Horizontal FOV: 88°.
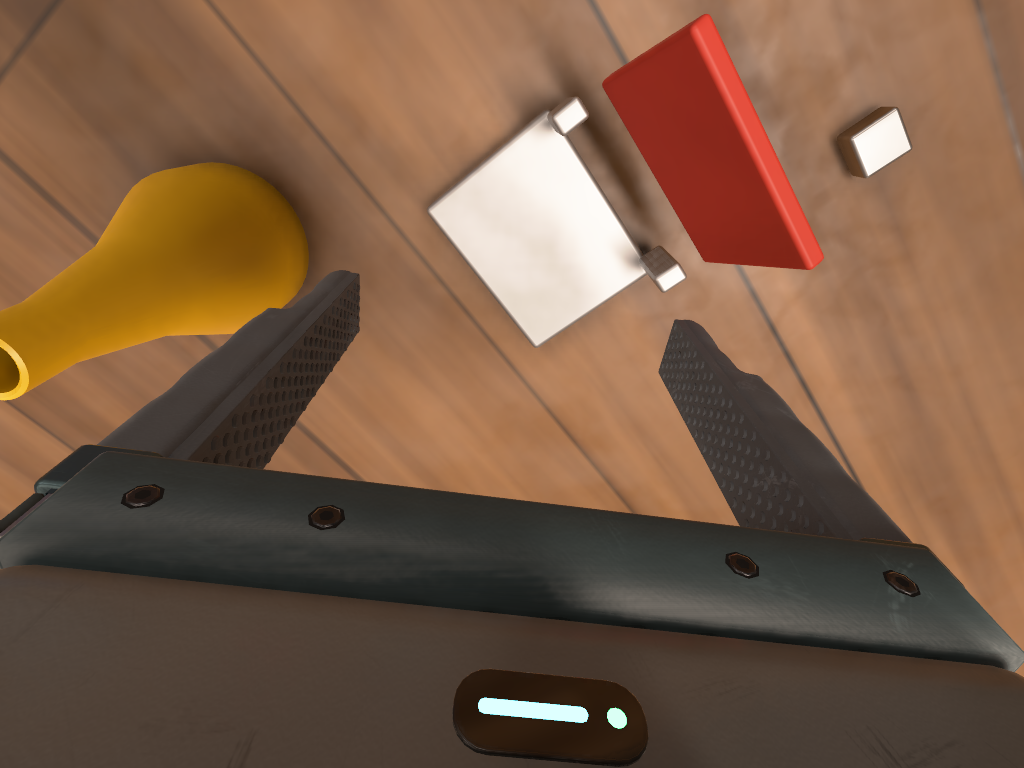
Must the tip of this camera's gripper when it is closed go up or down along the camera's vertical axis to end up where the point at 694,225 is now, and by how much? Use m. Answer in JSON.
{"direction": "up", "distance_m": 0.046}

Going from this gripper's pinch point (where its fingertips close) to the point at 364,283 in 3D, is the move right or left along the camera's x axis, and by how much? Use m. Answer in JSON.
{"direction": "left", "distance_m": 0.087}

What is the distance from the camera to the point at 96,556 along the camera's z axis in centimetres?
6.1

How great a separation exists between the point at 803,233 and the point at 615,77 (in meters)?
0.092

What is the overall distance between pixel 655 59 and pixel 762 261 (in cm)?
8.5

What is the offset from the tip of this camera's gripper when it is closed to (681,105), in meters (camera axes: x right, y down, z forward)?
(0.057, -0.073, -0.025)

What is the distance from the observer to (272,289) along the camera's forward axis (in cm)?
26.5

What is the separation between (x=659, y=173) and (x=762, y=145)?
0.058m

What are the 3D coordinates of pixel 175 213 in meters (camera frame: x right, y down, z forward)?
(-0.145, -0.073, 0.226)

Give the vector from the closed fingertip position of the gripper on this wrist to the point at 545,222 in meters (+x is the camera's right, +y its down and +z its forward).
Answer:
(0.016, -0.061, 0.068)

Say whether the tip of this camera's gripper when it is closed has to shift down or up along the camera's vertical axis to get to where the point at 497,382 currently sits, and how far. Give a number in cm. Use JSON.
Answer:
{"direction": "down", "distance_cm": 2.2}

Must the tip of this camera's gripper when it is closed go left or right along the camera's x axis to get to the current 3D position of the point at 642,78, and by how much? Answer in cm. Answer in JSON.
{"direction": "right", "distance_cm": 4.5}

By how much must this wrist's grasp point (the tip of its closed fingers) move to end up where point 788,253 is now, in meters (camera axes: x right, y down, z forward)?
(0.099, -0.024, -0.016)

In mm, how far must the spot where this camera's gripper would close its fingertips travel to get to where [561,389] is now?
135

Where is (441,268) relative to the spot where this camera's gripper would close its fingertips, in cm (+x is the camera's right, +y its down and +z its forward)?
(-4.2, -4.2, 9.2)

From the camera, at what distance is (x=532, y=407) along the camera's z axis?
0.342 m

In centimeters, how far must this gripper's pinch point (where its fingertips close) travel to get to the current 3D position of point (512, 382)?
12.9

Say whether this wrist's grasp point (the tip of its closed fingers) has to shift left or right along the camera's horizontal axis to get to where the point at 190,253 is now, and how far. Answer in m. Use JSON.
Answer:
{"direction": "left", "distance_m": 0.137}

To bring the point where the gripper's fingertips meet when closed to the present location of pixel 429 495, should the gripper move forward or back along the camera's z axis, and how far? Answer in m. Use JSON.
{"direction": "back", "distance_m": 0.129}

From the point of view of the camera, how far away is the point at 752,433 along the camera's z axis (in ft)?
0.444
